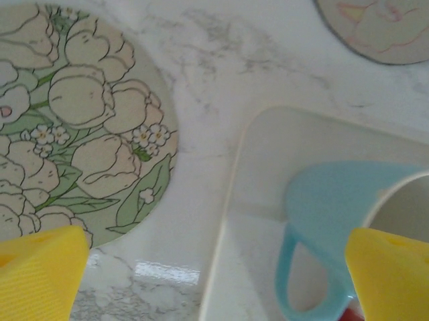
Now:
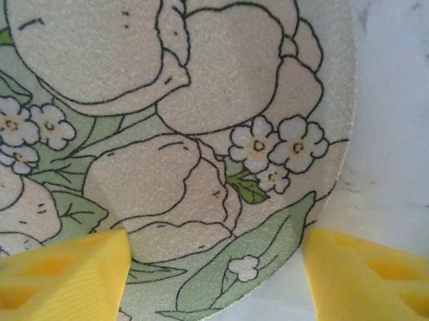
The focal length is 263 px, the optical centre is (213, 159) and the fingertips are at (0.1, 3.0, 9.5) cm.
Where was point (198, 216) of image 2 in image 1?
[123, 170]
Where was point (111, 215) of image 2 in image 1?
[84, 173]
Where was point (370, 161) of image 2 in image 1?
[189, 138]
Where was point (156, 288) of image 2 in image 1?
[105, 213]
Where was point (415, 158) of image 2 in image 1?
[205, 135]
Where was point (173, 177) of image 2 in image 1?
[110, 152]
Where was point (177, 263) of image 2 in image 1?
[115, 196]
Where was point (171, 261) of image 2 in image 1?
[112, 195]
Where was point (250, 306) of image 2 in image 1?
[153, 219]
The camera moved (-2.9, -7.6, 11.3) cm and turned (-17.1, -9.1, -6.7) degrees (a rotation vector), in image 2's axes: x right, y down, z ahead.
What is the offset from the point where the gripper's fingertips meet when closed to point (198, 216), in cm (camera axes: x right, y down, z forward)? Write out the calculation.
Same point in image 1: (123, 170)
Lens distortion: small
Corrected for the turn = (123, 170) rotated by (17.1, 9.1, 6.7) degrees = (169, 83)
Parallax in y = 83 - 216 = -133 px
Pixels from centre = 83 - 159 = -76 px
Depth = (focal length * move down - pixels from centre * move ahead) / parallax = (263 * (-7.6) - (-76) * 11.3) / (-133) = (-1998.8 - (-858.8)) / (-133) = -1140 / (-133) = 8.6 cm
Right of the camera = (x - centre x) * depth / focal length = (198 - 213) * 8.6 / 263 = -0.5 cm
Down from the camera = (y - centre y) * depth / focal length = (216 - 159) * 8.6 / 263 = 1.9 cm
From the fingertips = (right, down, depth) - fingertips = (-0.5, 1.9, 8.6) - (0.1, 3.0, 9.5) = (-0.6, -1.1, -0.9) cm
Between the fingers? maybe
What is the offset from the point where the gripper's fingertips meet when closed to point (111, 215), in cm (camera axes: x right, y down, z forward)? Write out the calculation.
Same point in image 1: (84, 173)
Lens distortion: small
Corrected for the turn = (84, 173) rotated by (17.1, 9.1, 6.7) degrees = (133, 82)
Parallax in y = 82 - 215 = -133 px
Pixels from centre = 82 - 159 = -77 px
Depth = (focal length * move down - pixels from centre * move ahead) / parallax = (263 * (-7.6) - (-77) * 11.3) / (-133) = (-1998.8 - (-870.1)) / (-133) = -1128.7 / (-133) = 8.5 cm
Right of the camera = (x - centre x) * depth / focal length = (111 - 213) * 8.5 / 263 = -3.3 cm
Down from the camera = (y - centre y) * depth / focal length = (215 - 159) * 8.5 / 263 = 1.8 cm
From the fingertips = (right, down, depth) - fingertips = (-3.3, 1.8, 8.5) - (0.1, 3.0, 9.5) = (-3.4, -1.2, -1.0) cm
Between the fingers? maybe
